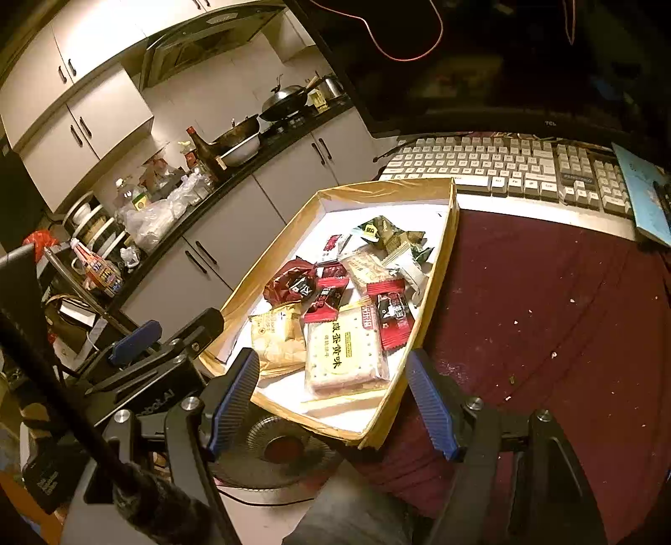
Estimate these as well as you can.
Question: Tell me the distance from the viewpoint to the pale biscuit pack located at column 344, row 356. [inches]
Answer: 8.0 inches

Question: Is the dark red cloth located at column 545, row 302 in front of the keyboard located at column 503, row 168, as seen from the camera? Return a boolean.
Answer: true

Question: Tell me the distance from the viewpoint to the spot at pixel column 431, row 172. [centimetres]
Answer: 33.2 centimetres

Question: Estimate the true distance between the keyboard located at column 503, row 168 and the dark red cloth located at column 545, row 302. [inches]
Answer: 8.0 inches

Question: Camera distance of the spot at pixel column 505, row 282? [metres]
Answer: 0.203 metres

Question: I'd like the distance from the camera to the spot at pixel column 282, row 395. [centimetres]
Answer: 22.4 centimetres

